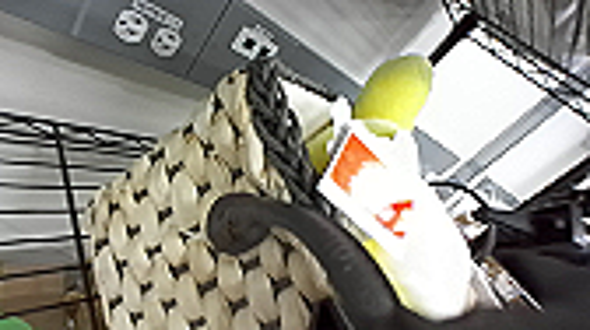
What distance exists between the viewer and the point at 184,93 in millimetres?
494

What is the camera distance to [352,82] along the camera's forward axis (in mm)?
620

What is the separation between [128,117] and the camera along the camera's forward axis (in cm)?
47.2

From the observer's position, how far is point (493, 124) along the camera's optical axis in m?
1.270

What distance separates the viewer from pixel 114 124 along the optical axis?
467 millimetres

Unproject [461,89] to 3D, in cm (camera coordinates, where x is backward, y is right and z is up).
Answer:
(-90.4, 49.3, 24.3)

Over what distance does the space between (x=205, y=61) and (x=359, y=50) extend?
13.25 inches

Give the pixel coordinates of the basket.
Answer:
[177,229]

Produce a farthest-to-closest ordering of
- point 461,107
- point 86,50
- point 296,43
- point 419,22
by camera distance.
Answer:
point 461,107
point 419,22
point 296,43
point 86,50

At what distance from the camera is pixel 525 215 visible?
1.320ft

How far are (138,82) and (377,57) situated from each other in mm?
470

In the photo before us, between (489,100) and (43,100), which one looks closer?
(43,100)

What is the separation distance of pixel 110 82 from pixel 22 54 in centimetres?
9.2

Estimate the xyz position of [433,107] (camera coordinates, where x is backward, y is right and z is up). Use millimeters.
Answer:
(-894, 407, 190)

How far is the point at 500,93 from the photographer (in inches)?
41.54

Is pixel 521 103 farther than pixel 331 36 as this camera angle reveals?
Yes

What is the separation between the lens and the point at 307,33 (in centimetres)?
53.4

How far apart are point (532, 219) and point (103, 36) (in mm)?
559
